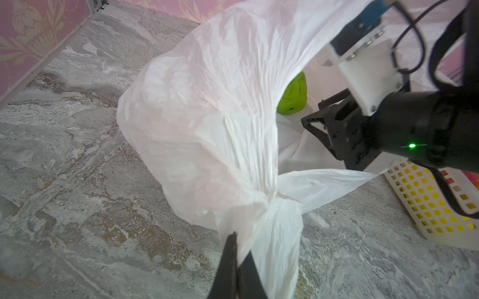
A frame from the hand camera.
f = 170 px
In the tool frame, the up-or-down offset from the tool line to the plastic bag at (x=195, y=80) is 7.4 centimeters up.
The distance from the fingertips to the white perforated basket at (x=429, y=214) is 34.7 centimeters.
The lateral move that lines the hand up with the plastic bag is 2.8 centimeters to the left.
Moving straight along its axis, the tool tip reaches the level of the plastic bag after 6.6 centimeters.
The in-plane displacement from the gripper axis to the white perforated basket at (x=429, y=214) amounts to 30.2 centimeters to the right and 11.7 centimeters down.
